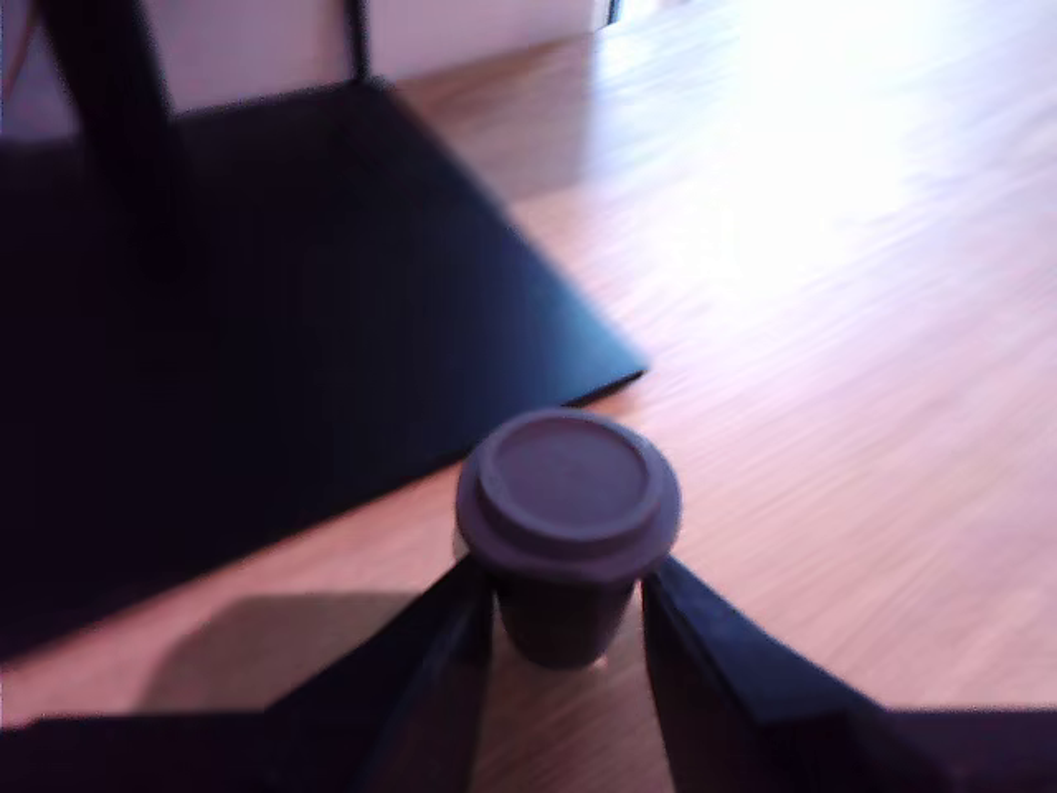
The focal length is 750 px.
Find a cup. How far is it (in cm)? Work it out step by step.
Location: (567, 499)
Edge pixels: (462, 470), (636, 581)
Size in pixels = √((636 - 462)² + (581 - 470)²) = 206 px
Real size ≈ 2.9 cm
Distance from the camera = focal length × real size / size in pixels = 750 × 2.9 / 206 = 10.6 cm
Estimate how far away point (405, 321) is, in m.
0.205
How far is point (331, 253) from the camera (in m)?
0.222
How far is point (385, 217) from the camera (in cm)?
23.7
